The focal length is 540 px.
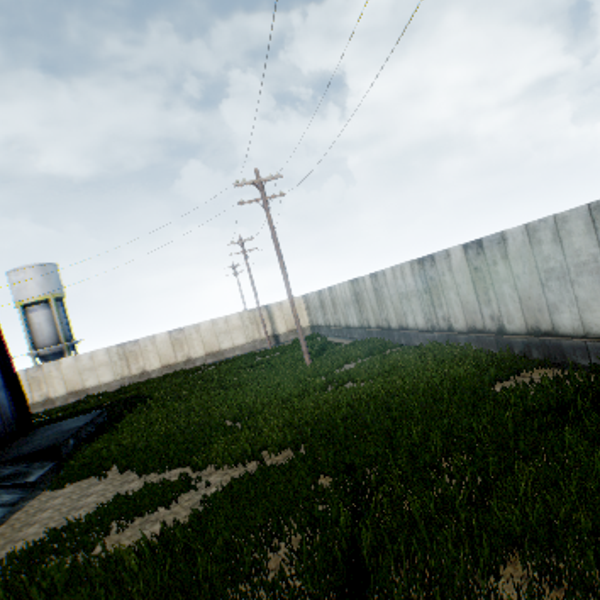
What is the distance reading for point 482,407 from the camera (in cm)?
1100

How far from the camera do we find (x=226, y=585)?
7.33 metres

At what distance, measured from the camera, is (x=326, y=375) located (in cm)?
2261

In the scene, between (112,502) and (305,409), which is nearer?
(112,502)

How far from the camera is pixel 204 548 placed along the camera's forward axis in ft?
26.5

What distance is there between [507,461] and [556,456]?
0.79 m

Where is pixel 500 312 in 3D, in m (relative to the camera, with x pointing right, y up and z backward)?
(5.92, -0.39, -15.27)

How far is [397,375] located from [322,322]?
2645cm

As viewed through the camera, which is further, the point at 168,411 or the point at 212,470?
the point at 168,411

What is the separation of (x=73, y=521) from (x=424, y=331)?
1388 cm

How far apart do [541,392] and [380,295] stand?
634 inches

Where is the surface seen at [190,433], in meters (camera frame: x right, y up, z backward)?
(-3.32, -4.20, -17.91)

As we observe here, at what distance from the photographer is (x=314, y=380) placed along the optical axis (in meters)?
20.0

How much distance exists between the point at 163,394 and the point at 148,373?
53.9 feet

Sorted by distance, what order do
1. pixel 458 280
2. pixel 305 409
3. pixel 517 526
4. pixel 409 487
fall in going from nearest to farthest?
pixel 517 526 < pixel 409 487 < pixel 305 409 < pixel 458 280

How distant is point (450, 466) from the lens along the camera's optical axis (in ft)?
27.6

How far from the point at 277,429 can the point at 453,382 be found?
4.82m

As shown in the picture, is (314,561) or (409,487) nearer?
(314,561)

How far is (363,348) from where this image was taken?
83.2 feet

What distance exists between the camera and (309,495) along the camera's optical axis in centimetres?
943

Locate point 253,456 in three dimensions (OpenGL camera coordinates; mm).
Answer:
(-1005, -3653, -13010)

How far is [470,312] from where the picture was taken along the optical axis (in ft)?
56.5

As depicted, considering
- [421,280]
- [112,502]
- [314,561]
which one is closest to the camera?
[314,561]
